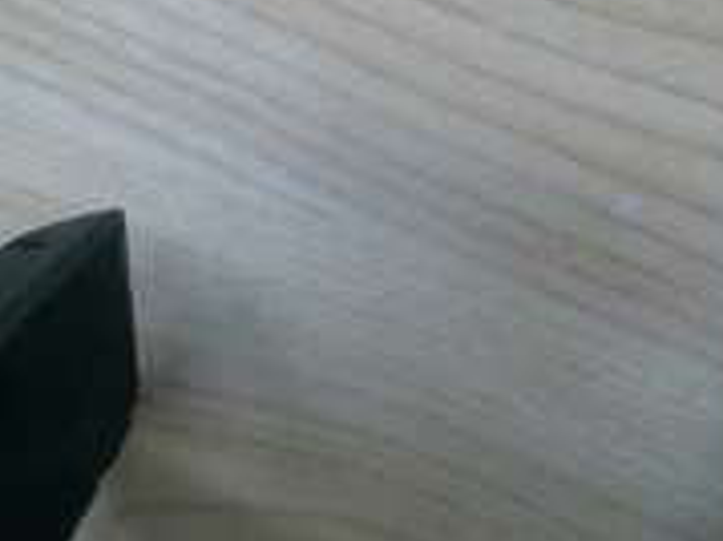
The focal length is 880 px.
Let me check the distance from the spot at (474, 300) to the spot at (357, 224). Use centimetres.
1.8 centimetres
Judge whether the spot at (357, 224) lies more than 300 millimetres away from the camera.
nope
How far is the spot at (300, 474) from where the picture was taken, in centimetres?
10.2 centimetres
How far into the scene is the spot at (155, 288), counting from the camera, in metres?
0.112 metres
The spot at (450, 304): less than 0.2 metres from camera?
yep
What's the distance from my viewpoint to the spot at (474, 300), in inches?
4.3 inches
